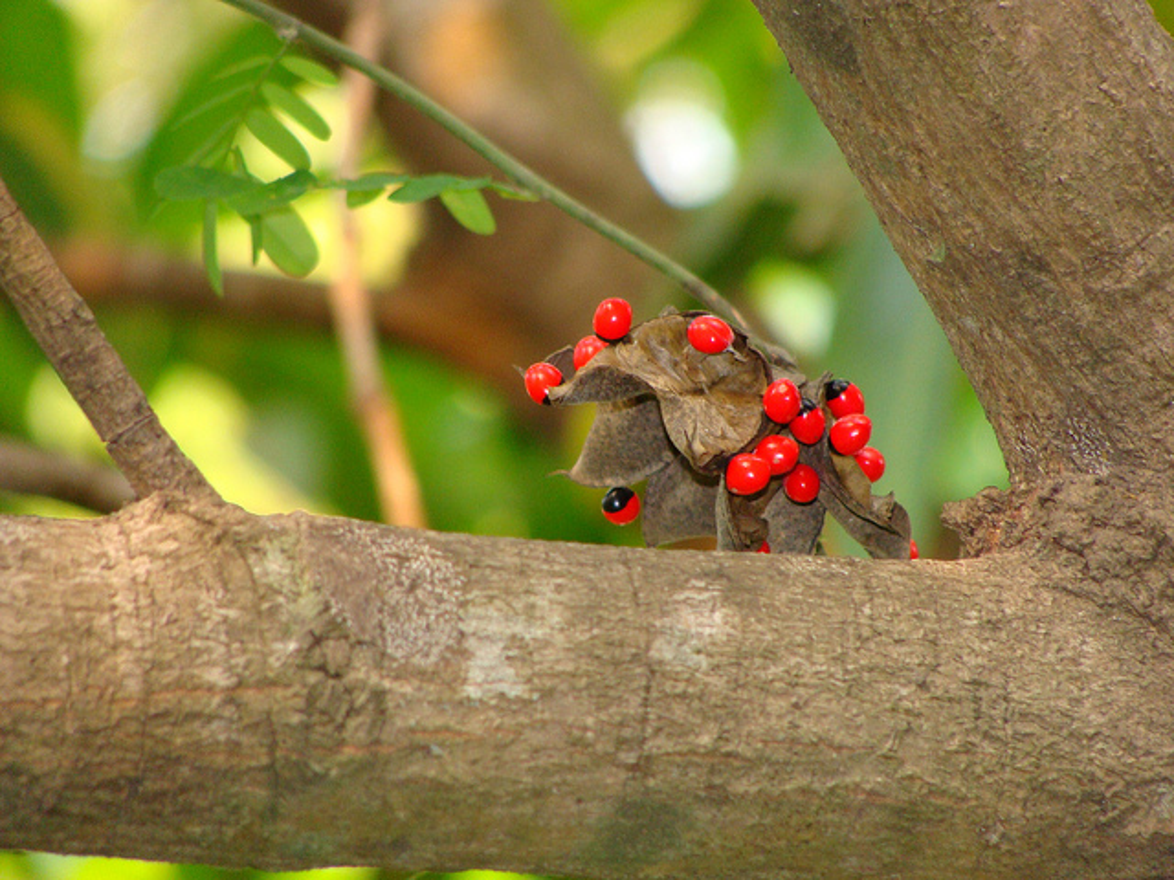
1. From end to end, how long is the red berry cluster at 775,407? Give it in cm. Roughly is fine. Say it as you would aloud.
five centimetres
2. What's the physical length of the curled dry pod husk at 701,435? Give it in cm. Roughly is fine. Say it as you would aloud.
six centimetres
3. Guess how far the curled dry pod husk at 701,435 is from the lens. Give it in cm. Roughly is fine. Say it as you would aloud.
twenty-five centimetres
